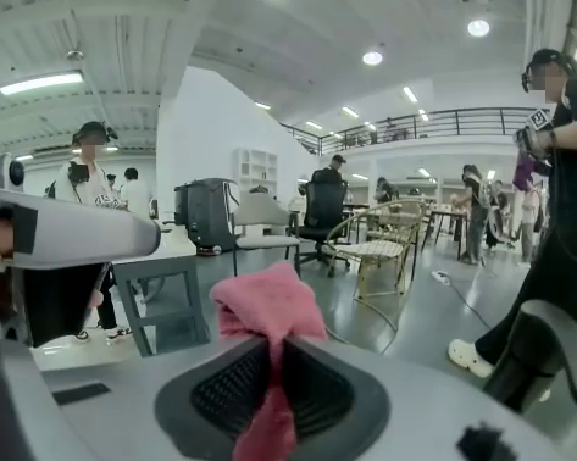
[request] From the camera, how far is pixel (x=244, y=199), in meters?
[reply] 1.47
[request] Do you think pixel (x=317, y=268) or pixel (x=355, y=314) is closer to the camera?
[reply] pixel (x=355, y=314)
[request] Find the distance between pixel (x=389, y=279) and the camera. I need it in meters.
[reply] 1.66
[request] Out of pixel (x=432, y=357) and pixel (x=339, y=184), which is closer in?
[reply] pixel (x=432, y=357)
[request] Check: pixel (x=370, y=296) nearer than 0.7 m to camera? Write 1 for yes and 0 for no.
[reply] 0
